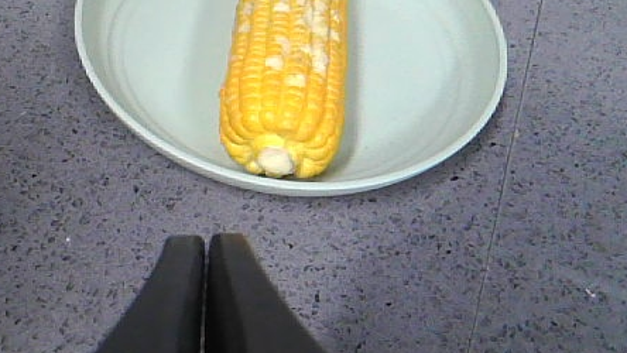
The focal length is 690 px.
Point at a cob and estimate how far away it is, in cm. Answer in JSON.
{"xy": [283, 91], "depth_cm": 27.3}
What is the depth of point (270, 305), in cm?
9.1
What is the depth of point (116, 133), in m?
0.311
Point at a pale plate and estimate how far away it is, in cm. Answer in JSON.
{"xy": [154, 13], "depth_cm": 35.7}
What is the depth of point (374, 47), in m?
0.351
